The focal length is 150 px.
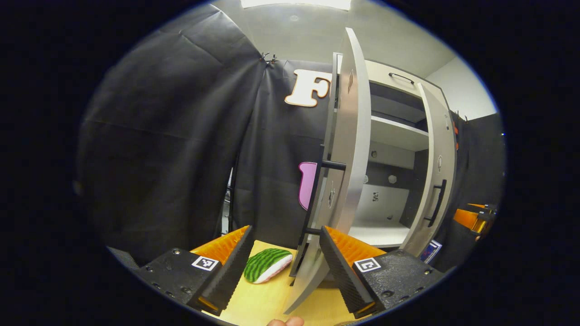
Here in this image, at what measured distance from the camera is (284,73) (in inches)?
30.88

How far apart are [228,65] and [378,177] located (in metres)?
0.912

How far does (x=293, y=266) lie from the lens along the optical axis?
16.35 inches

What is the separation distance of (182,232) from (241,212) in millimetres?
361

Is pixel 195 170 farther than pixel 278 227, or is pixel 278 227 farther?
pixel 278 227

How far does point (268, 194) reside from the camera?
0.763 metres

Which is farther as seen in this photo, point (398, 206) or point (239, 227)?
point (239, 227)

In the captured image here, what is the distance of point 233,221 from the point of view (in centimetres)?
68.8

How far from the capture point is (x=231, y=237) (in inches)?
4.28

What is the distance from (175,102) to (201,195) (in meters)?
0.390

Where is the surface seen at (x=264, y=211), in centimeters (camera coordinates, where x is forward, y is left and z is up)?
(77.1, 13.9, -29.5)

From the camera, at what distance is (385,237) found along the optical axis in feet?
1.271

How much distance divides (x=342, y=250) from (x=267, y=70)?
1125mm

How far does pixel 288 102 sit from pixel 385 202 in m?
0.803

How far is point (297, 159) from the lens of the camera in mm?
747

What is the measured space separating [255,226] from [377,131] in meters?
0.843

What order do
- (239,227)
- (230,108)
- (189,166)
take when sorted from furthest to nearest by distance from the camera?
(239,227) → (230,108) → (189,166)

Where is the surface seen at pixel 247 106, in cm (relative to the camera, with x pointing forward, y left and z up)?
(66.4, 21.5, 34.6)

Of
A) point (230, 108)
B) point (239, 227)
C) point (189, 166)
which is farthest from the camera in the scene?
point (239, 227)

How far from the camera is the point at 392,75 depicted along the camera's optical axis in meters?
0.341

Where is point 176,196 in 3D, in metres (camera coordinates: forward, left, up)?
(0.348, 0.363, -0.112)

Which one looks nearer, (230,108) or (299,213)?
(230,108)

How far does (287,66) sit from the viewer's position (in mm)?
783
